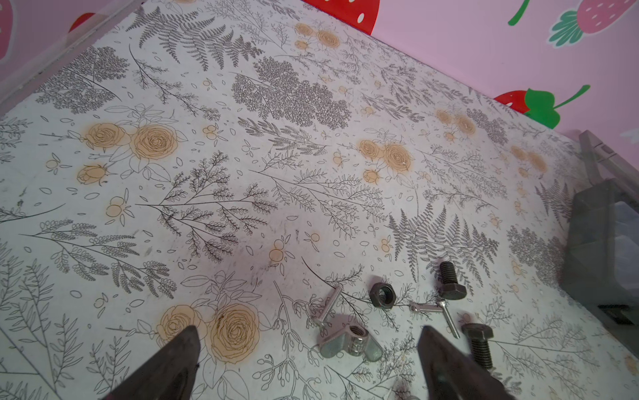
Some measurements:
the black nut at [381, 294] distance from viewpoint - 8 inches.
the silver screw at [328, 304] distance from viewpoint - 8 inches.
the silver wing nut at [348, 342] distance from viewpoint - 7 inches.
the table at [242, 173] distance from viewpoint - 9 inches.
